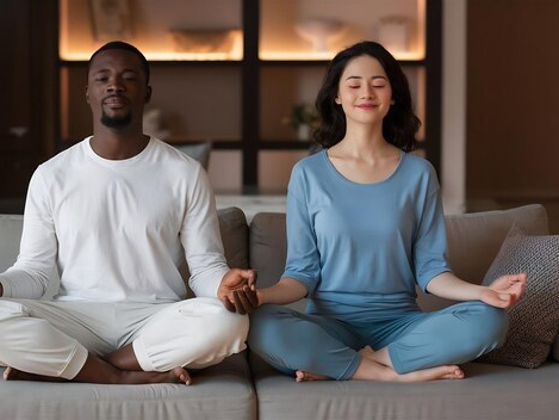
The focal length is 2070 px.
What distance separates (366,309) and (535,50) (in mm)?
13385

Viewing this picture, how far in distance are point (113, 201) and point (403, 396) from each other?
982 millimetres

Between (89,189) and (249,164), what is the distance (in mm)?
8336

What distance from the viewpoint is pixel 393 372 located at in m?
5.12

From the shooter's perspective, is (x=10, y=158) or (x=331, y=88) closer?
(x=331, y=88)

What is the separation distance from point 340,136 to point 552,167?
13.1 meters

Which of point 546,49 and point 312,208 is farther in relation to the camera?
point 546,49

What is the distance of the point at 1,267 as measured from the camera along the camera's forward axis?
5944 millimetres

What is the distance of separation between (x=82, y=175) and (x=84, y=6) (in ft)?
27.7

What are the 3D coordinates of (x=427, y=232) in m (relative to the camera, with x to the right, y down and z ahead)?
(0.39, 0.06, 5.52)

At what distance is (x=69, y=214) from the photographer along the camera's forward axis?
5.40 m

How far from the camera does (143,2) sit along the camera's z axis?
45.8 feet

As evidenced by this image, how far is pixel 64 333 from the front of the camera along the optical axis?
5.12 metres

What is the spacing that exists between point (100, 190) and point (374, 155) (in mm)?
766

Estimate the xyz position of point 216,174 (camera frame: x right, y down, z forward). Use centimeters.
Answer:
(-42, -23, 1370)

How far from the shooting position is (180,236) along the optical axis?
5496 mm

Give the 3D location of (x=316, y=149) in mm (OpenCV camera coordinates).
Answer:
(126, -206, 7072)

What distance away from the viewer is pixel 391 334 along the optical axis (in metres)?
5.40

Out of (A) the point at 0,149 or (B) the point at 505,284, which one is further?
(A) the point at 0,149

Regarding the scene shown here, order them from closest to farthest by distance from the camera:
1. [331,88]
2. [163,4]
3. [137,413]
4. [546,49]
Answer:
[137,413]
[331,88]
[163,4]
[546,49]

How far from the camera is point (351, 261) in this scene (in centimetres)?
546

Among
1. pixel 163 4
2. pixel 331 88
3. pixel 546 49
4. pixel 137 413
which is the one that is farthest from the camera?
pixel 546 49

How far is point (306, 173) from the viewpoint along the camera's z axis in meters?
5.59
